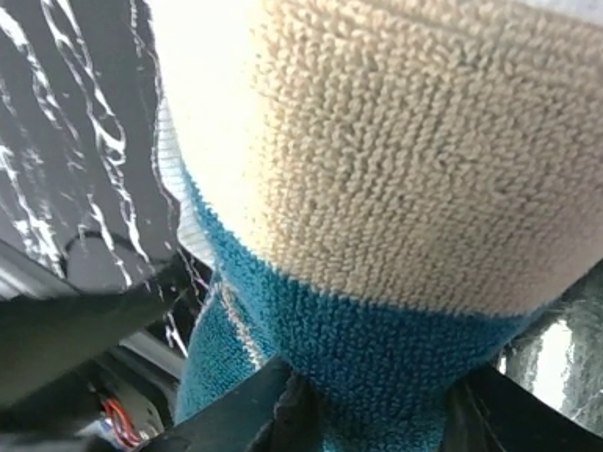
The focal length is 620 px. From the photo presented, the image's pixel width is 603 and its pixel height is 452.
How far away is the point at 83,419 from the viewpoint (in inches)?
18.21

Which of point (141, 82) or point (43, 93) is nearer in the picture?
point (141, 82)

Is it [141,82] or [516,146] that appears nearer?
[516,146]

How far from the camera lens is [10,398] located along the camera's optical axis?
0.214m

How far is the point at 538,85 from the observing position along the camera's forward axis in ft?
0.200

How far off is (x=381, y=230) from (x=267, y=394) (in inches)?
1.39

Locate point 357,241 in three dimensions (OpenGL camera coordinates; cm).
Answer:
(0.8, -0.2, -8.1)

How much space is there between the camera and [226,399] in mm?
96

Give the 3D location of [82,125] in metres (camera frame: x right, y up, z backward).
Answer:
(-0.104, 0.048, -0.314)

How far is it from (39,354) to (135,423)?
0.283 m

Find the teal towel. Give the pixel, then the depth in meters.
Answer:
[350,355], 0.097 meters

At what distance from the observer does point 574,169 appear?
68 mm

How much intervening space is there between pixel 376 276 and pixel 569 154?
3.1 cm

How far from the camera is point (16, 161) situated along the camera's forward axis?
403 millimetres

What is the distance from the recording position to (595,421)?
6.56 inches

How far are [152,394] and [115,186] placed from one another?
0.165m

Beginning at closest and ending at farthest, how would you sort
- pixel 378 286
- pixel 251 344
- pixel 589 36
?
pixel 589 36, pixel 378 286, pixel 251 344

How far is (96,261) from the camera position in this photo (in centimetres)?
38.8
